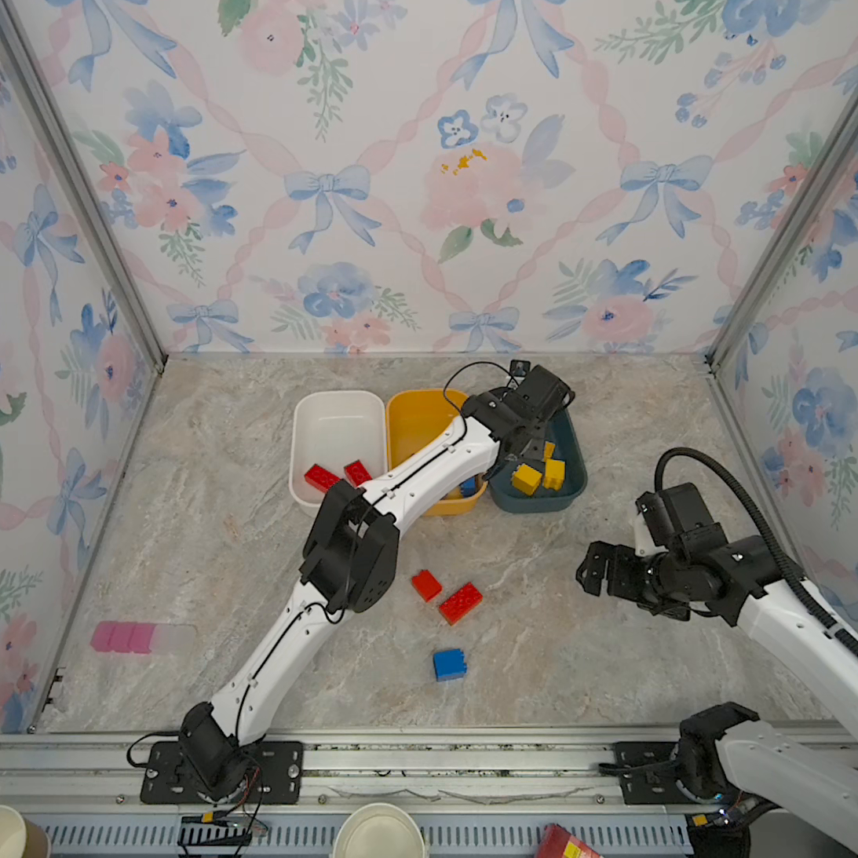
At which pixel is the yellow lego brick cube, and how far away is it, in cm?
(527, 480), 101.2 cm
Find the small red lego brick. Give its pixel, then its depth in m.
(428, 586), 0.913 m
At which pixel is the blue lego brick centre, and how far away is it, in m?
(451, 663), 0.844 m
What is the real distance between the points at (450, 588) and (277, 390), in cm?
52.7
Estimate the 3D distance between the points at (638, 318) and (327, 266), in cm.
63.4
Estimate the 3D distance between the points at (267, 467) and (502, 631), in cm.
49.3
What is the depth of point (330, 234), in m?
1.050
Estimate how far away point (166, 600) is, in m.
0.903
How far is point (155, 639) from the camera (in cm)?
85.4
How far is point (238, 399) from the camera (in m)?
1.163
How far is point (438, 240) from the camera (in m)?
1.061
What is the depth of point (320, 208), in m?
1.014
